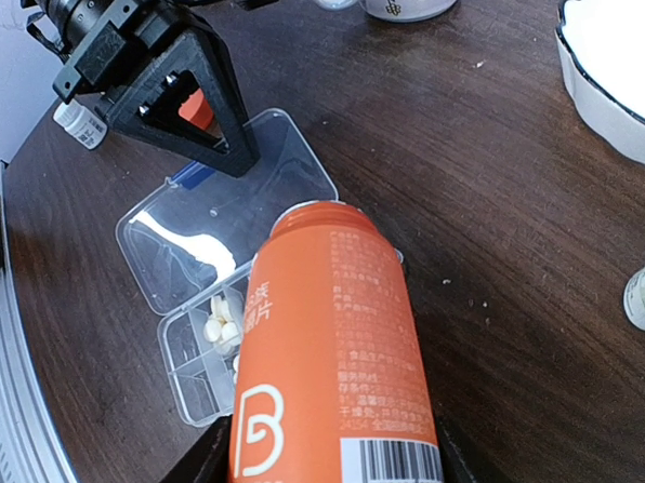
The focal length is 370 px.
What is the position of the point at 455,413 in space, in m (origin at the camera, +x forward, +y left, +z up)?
(0.143, -0.058, -0.076)

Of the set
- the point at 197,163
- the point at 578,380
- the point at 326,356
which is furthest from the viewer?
the point at 197,163

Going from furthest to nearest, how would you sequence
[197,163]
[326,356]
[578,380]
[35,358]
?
1. [35,358]
2. [197,163]
3. [578,380]
4. [326,356]

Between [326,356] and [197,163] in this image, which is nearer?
[326,356]

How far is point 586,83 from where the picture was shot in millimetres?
137

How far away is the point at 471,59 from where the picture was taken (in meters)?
0.21

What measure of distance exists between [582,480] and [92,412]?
0.974ft

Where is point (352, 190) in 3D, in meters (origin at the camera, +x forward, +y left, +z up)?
(0.205, -0.017, 0.029)

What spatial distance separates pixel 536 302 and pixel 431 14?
22.2cm

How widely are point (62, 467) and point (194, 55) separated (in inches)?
11.94

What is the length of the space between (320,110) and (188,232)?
4.67 inches

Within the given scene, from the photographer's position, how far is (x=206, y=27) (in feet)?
0.55

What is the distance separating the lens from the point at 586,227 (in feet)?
0.50

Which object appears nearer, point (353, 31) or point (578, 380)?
point (578, 380)

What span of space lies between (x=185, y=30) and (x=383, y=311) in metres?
0.15

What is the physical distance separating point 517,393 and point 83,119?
424mm

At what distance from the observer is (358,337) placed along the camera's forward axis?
7.9cm

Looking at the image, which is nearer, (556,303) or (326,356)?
(326,356)

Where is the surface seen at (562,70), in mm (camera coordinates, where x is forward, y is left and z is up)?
(188, -158, 113)

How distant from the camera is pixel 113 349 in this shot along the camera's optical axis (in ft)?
0.73

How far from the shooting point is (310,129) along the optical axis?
0.23 metres

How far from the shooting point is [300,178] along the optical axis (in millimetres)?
201

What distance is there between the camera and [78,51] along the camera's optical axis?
125mm
